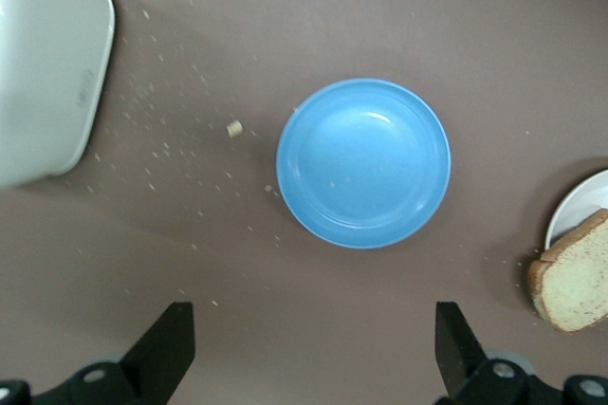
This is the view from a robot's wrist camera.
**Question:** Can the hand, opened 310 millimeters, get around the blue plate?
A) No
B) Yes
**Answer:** B)

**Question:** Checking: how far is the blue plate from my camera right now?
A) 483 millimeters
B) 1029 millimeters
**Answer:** A)

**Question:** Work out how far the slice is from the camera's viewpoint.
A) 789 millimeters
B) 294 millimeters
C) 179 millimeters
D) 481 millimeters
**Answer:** D)

